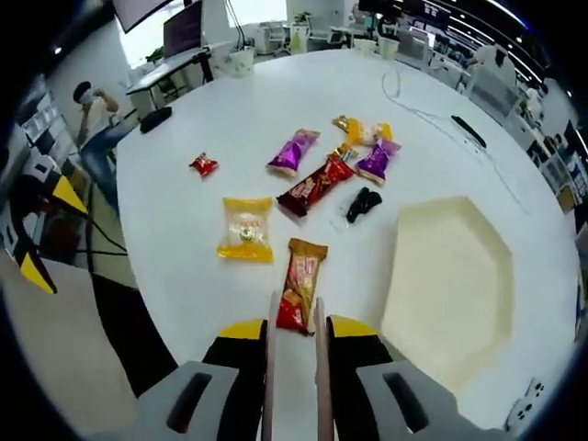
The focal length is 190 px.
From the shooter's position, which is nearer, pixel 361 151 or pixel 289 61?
pixel 361 151

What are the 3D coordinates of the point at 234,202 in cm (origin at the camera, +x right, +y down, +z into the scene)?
(-6.6, -2.6, 19.8)

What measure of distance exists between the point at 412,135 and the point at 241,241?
0.324 meters

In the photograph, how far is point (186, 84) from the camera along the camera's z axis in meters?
1.970

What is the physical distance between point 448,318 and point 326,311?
5.27 inches

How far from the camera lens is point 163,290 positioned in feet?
0.552

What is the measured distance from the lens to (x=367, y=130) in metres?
0.244

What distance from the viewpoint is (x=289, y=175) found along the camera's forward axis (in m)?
0.228

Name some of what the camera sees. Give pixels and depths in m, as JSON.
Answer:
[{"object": "white table", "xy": [231, 111], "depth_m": 0.320}, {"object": "cream hexagonal container", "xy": [450, 277], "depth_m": 0.158}, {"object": "yellow packet", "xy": [246, 229], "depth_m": 0.176}, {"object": "orange-and-red snack packet", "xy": [299, 283], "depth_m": 0.161}, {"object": "small red candy", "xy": [202, 163], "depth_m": 0.234}, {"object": "dark red bar", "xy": [316, 183], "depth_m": 0.206}]

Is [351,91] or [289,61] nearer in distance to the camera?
[351,91]

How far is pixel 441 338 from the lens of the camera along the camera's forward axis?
0.426 feet

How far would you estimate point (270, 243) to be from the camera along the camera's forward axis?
0.624 ft

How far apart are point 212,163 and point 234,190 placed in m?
0.060

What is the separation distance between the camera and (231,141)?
27.1 centimetres

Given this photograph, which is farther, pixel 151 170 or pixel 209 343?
pixel 151 170

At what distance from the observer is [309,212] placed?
0.670ft

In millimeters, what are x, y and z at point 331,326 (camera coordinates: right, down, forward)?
(18, 53, 92)

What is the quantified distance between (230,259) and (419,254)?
19.5cm
